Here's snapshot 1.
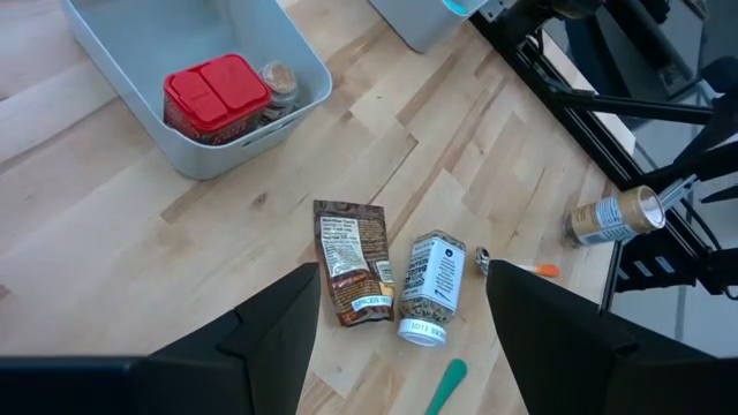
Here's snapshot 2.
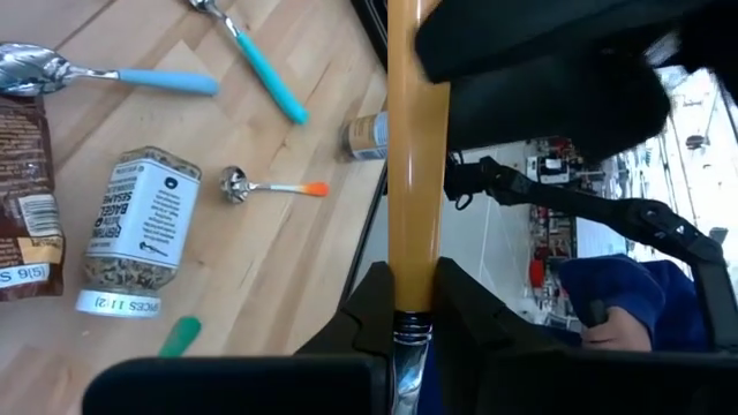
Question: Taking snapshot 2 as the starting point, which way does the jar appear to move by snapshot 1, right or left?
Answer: Right

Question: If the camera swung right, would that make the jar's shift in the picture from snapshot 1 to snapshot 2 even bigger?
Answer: Yes

